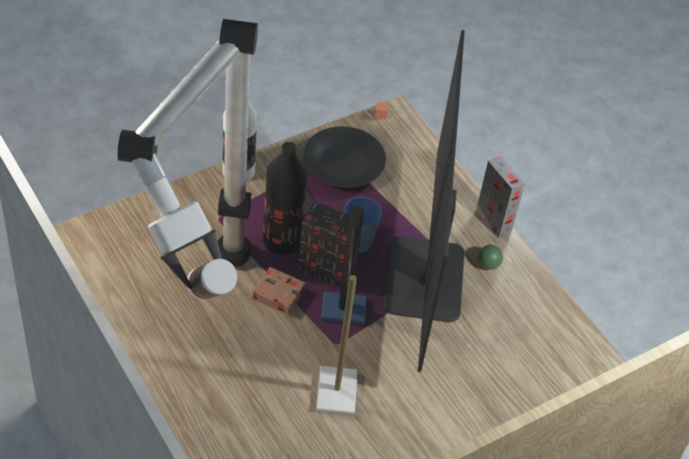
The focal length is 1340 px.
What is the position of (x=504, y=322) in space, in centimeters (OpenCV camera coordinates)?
(35.2, 20.4, 295.3)

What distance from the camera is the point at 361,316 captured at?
9.556 ft

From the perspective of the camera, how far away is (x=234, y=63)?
2518 mm

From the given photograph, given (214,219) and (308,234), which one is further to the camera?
(214,219)

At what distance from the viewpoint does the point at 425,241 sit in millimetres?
3068

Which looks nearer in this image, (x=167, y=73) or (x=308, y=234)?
(x=308, y=234)

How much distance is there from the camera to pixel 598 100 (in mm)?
4408

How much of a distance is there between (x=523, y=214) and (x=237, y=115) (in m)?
1.633

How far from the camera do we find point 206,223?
248.5cm

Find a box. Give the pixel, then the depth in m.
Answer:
(499, 196), 3.031 m

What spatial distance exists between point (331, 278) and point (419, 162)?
0.436 meters

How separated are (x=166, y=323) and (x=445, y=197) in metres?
0.689

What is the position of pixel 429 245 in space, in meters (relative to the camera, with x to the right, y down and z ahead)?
(0.185, 0.035, 2.917)

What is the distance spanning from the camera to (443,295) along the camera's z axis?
117.10 inches

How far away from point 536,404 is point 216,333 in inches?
27.31

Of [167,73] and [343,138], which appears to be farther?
[167,73]

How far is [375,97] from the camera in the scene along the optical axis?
4333 mm

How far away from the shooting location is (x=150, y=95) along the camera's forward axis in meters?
4.257
